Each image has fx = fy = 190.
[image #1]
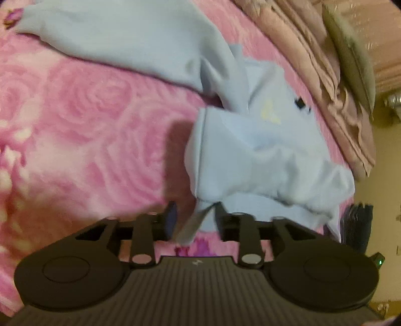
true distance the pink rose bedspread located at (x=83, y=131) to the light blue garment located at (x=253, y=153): 153 millimetres
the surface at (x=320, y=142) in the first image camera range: 488 millimetres
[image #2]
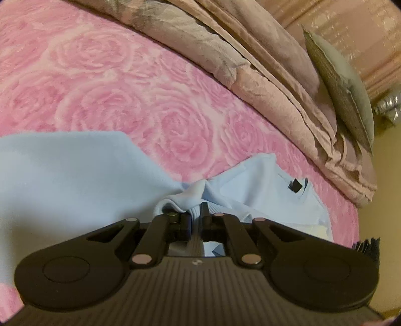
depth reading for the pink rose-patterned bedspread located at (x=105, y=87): 213 millimetres
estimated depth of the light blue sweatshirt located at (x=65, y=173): 143 millimetres
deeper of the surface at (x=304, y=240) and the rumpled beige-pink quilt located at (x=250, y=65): the rumpled beige-pink quilt located at (x=250, y=65)
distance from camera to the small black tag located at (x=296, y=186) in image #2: 387 millimetres
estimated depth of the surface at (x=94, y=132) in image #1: 137 millimetres
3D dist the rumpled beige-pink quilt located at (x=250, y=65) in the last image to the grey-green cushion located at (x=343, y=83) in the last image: 249 millimetres
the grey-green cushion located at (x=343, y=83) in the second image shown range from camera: 331 millimetres
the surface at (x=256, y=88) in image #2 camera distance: 371 millimetres
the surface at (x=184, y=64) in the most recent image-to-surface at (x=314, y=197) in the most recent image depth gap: 105 millimetres
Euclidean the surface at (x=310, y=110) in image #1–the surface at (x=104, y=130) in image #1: 569 millimetres
